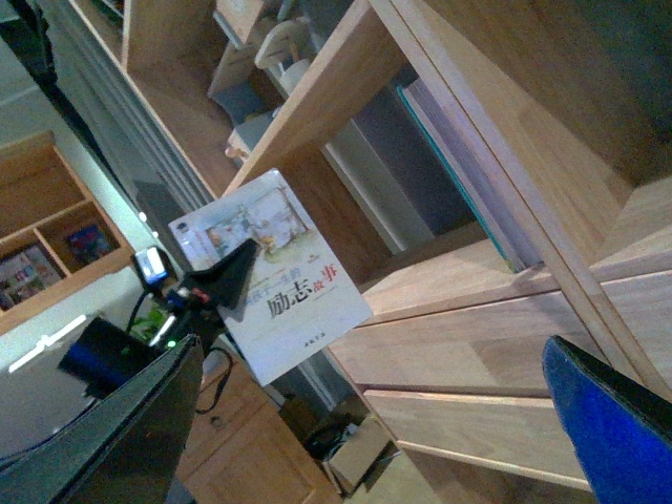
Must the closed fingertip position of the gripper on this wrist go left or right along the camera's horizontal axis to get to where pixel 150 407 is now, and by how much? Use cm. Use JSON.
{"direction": "left", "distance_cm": 4.2}

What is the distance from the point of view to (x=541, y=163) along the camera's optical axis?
15.67 inches

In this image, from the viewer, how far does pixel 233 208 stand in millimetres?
462

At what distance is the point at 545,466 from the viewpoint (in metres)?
0.611

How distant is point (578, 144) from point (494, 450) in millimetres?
500

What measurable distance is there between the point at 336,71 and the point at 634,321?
0.413 meters

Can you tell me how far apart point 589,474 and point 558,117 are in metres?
0.439

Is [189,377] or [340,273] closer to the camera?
[189,377]

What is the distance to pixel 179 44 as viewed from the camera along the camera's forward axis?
2.726ft

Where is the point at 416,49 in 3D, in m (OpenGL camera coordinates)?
(0.074, 0.189, -0.380)

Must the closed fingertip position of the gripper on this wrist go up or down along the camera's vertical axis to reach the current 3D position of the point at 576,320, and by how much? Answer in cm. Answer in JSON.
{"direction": "down", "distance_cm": 4.4}

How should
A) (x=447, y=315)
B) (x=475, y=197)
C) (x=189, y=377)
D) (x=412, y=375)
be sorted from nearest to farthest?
(x=189, y=377)
(x=475, y=197)
(x=447, y=315)
(x=412, y=375)

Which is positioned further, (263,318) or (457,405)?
(457,405)

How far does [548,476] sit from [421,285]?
0.338 meters

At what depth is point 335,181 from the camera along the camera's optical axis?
102.3 cm

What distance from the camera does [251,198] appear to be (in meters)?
0.468

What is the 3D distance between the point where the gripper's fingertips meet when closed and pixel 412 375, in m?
0.664

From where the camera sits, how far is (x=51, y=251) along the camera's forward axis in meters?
1.537

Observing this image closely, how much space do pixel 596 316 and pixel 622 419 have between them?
39.2 centimetres

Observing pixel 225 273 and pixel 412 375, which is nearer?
pixel 225 273

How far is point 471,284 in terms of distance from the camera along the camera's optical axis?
0.544m

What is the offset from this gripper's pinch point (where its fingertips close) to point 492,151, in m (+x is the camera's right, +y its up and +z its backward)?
(0.139, 0.120, -0.288)

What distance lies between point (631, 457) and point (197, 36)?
0.966m

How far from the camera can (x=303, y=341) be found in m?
0.444

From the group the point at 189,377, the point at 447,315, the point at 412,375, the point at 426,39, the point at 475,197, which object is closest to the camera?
the point at 189,377

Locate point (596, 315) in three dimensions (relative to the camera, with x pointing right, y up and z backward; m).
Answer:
(0.258, -0.058, -0.410)

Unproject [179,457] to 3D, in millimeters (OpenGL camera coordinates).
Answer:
(-34, -43, -89)
